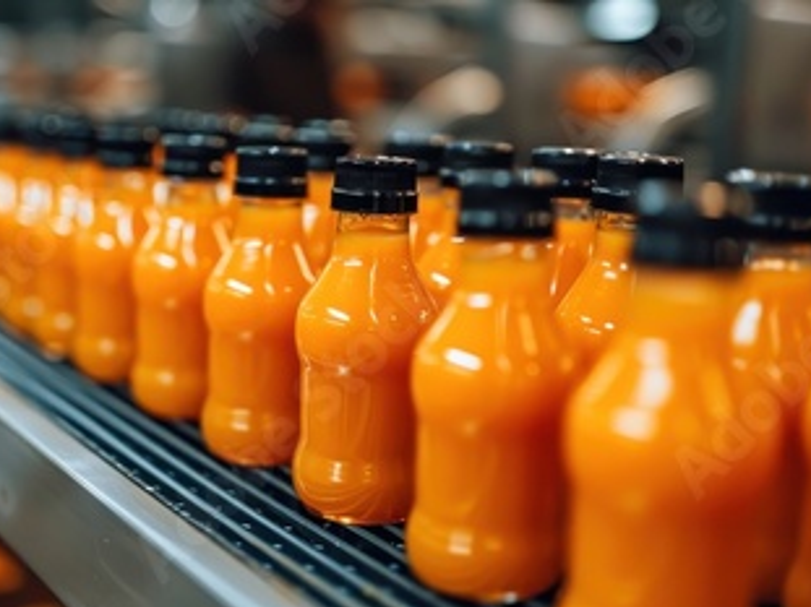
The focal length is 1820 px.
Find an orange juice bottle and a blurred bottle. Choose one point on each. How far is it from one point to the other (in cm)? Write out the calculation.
Orange juice bottle: pixel (661, 493), depth ~ 58.9 cm
Blurred bottle: pixel (491, 405), depth ~ 65.3 cm
Difference in the image plane ~ 5.6 cm
Depth difference = 65.3 - 58.9 = 6.4 cm
Distance = sqrt(difference in the image plane**2 + depth difference**2) = sqrt(5.6**2 + 6.4**2) = 8.5 cm
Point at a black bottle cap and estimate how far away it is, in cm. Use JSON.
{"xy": [781, 204], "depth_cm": 64.3}
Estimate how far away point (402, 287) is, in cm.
74.3
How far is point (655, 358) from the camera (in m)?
0.596
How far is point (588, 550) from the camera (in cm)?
61.5
